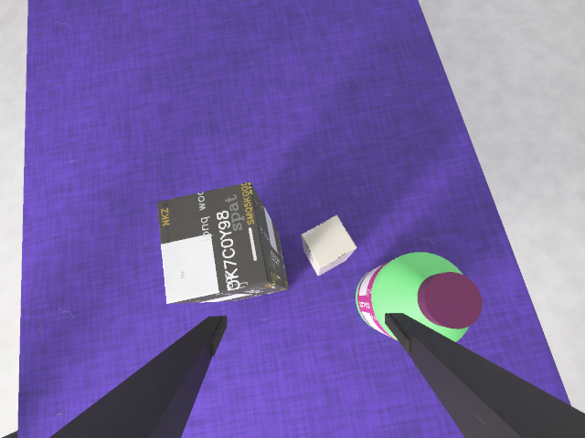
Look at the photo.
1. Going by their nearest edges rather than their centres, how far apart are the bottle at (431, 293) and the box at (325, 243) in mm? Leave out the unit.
24
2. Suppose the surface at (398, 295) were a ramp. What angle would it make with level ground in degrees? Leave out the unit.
57
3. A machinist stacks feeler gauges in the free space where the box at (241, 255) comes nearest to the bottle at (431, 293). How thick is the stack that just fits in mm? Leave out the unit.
68
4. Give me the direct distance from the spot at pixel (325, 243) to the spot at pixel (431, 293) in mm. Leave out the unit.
91
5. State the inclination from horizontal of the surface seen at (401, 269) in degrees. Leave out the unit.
57
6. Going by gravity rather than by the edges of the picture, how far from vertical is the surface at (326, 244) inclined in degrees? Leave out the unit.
90
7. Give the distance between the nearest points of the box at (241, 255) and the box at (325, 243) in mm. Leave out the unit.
23
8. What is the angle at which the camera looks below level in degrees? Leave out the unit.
75
